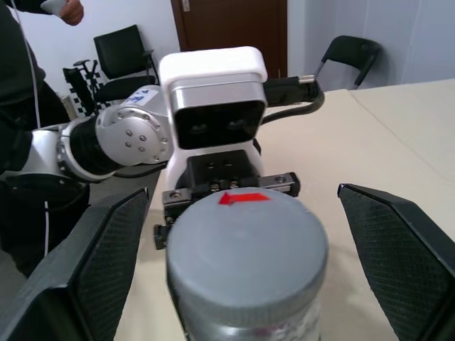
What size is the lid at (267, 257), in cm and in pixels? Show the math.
True size ≈ 4.6 cm
Edge pixels: (167, 257), (327, 257)
Size in pixels = 327 − 167 = 160 px
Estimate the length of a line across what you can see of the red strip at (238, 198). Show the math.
True size ≈ 1.6 cm
Edge pixels: (220, 198), (269, 198)
Size in pixels = 269 − 220 = 49 px
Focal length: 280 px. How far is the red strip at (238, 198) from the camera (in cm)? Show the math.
Depth = focal length × true size ÷ size in pixels = 280 × 1.6 ÷ 49 = 9.1 cm
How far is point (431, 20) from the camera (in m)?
0.82
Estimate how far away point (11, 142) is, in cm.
25.8
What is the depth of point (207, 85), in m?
0.11
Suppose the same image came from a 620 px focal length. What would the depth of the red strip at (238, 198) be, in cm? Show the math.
Depth = focal length × true size ÷ size in pixels = 620 × 1.6 ÷ 49 = 20.2 cm
